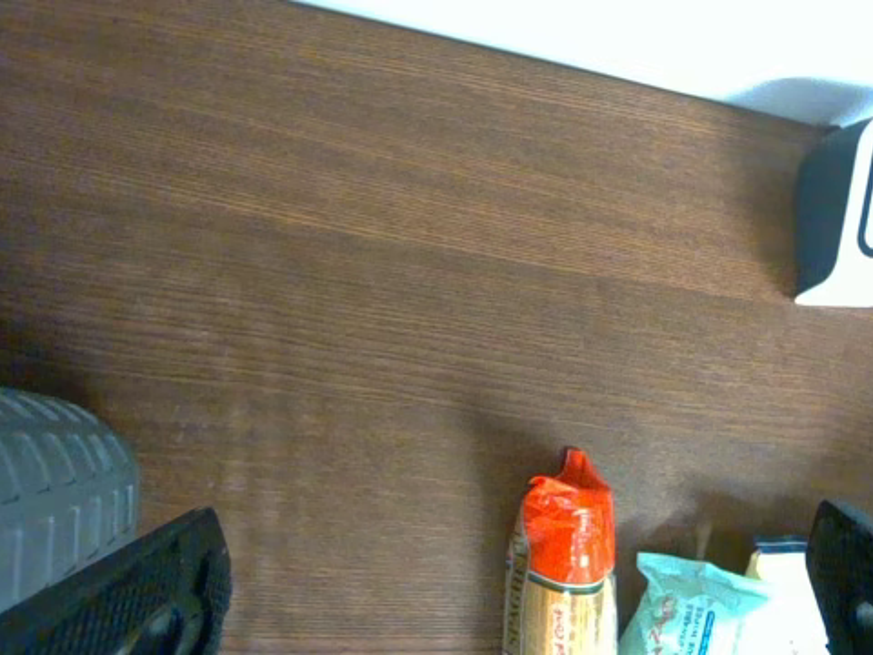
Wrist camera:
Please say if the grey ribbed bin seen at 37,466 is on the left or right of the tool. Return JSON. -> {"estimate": "left"}
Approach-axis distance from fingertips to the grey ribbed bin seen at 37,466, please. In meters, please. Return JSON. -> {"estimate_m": 0.112}
